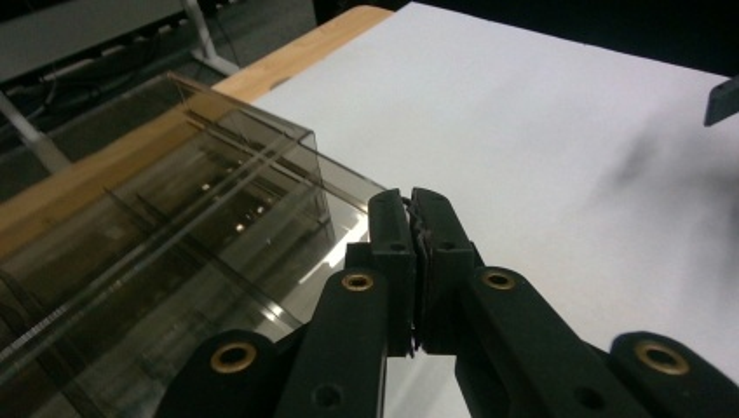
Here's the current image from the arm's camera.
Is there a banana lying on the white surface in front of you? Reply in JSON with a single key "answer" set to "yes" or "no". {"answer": "no"}
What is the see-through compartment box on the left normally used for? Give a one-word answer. Storage
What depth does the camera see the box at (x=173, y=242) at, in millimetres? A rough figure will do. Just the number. 163
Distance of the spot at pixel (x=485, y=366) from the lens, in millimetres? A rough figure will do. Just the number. 68
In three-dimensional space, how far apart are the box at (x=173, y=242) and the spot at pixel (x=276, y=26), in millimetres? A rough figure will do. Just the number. 2105
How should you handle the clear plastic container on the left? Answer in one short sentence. Grip it gently and move it slowly so the plastic doesn't crack or get scratched.
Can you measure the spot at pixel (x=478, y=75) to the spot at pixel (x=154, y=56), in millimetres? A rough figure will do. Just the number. 1913
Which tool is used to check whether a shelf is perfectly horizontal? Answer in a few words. A spirit level
